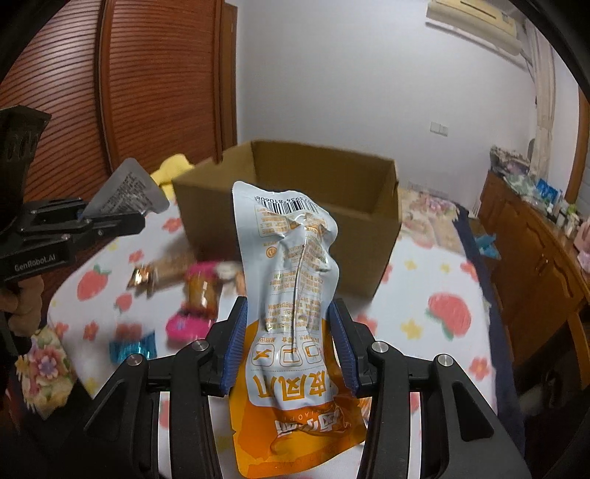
| point x=327, y=74 z distance from camera | 5.0 ft |
| point x=246, y=66 depth value | 5.6 ft |
| measured distance point x=285, y=52 to point x=294, y=272 | 7.4 ft |
| point x=294, y=272 distance from lens | 0.3 ft |
| distance from camera to point x=375, y=179 | 1.3 ft |
| point x=283, y=390 vs point x=238, y=101 nearer | Point x=283, y=390 |
| distance camera to point x=285, y=52 | 5.0 ft |
